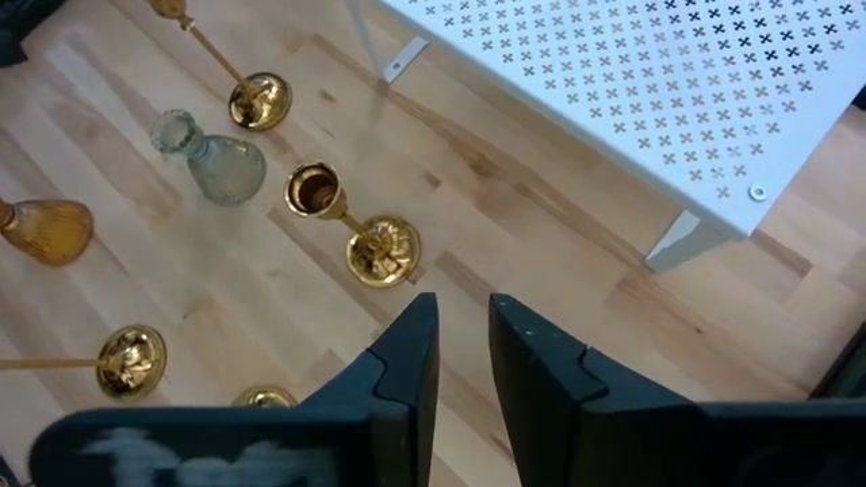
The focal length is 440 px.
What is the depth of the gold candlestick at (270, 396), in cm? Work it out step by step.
Actual span ≈ 4.7 cm
Edges: (238, 396), (291, 396)
Span in the image = 291 - 238 = 53 px
Depth = focal length * actual span / span in the image = 440 * 4.7 / 53 = 39.0 cm
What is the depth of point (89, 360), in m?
0.390
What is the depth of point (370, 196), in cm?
40.8
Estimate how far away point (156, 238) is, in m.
0.428
